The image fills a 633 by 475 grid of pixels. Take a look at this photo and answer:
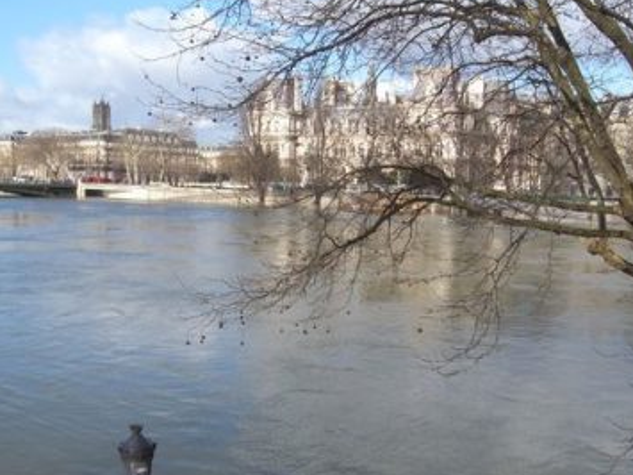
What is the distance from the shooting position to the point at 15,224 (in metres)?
56.8

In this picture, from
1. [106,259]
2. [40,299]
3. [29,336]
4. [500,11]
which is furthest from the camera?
[106,259]

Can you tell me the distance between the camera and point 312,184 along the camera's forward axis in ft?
25.7

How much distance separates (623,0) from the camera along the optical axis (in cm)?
814

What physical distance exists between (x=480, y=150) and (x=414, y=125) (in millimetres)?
564

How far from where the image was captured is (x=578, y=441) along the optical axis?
1083 centimetres

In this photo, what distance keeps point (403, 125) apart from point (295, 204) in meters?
1.10

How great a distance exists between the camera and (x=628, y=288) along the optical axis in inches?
1054

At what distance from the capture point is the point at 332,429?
1128cm

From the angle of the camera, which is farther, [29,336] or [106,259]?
[106,259]

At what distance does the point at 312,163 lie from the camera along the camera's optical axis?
25.4 feet

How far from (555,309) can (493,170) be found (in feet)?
48.3

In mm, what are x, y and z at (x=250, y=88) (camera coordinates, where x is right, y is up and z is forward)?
(-492, 1121, 7582)

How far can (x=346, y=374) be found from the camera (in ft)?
46.6

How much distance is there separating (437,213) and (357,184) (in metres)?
1.35

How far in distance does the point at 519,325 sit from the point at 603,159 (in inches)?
476

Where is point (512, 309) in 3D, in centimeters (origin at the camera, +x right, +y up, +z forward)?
(428, -157, 2128)

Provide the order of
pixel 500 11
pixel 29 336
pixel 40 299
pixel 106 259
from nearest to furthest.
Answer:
pixel 500 11
pixel 29 336
pixel 40 299
pixel 106 259

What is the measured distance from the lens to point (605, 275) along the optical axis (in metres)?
30.6

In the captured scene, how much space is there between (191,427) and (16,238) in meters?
34.3

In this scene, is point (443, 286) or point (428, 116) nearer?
point (428, 116)

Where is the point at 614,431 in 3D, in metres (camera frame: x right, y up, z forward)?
(3.49, -2.26, 11.27)

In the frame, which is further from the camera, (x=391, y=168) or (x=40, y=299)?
(x=40, y=299)
